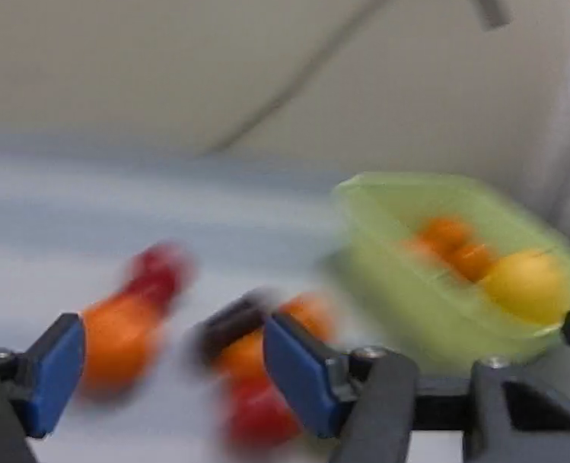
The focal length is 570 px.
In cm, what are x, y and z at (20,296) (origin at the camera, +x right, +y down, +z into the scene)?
(-13.0, 3.4, 26.1)

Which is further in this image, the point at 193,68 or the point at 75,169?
the point at 193,68

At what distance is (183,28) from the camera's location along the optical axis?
17.45 inches

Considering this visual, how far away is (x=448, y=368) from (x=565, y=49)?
0.487m

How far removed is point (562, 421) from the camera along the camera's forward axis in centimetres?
8.0

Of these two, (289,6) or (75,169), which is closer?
(75,169)

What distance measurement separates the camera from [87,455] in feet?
0.659

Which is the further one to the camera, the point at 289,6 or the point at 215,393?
the point at 289,6

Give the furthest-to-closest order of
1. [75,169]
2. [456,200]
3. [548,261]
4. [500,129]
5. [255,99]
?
1. [500,129]
2. [255,99]
3. [456,200]
4. [75,169]
5. [548,261]

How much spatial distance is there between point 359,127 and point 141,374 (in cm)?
39.3

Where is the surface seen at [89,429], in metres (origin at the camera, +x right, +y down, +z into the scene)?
(-0.076, 0.082, 0.212)

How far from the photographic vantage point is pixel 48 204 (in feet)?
1.122

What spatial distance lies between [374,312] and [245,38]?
10.23 inches

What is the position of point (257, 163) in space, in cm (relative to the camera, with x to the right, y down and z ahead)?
(-2.5, -6.3, 52.6)

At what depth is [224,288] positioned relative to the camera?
32.8 cm

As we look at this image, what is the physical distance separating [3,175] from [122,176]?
0.091 m

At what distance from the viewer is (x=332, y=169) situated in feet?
1.865

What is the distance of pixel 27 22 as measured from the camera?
0.390 metres

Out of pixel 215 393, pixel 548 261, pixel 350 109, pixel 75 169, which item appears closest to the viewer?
pixel 215 393

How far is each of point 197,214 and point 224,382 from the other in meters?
0.159

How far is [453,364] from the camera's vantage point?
12.57 inches

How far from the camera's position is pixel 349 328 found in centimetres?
33.1

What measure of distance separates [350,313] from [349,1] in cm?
29.1
